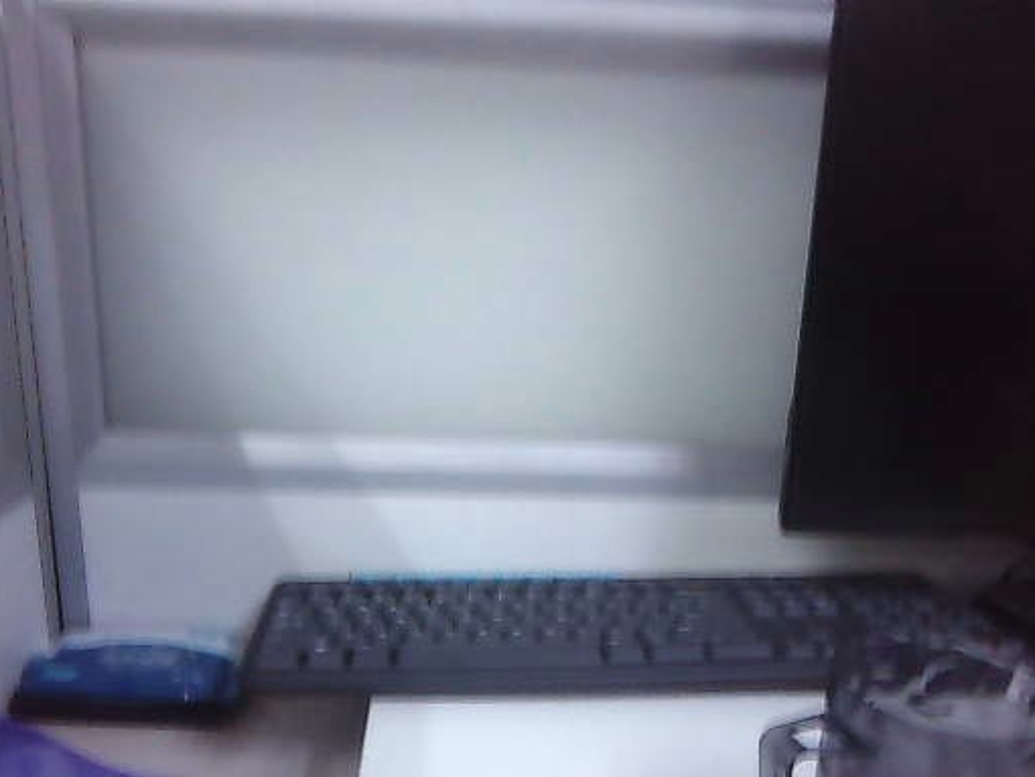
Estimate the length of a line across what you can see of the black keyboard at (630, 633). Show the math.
Physical size ≈ 43.7 cm
Opposite edges: (250, 637), (995, 631)
Apparent size = √((995 − 250)² + (637 − 631)²) = 745 px
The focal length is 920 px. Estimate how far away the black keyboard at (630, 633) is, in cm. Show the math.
Distance = focal length × physical size / apparent size = 920 × 43.7 / 745 = 54.0 cm
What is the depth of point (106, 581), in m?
0.62
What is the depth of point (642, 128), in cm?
57.4
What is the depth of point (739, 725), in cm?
48.6
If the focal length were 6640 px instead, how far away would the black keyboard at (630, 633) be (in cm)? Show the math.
Distance = focal length × physical size / apparent size = 6640 × 43.7 / 745 = 389.5 cm
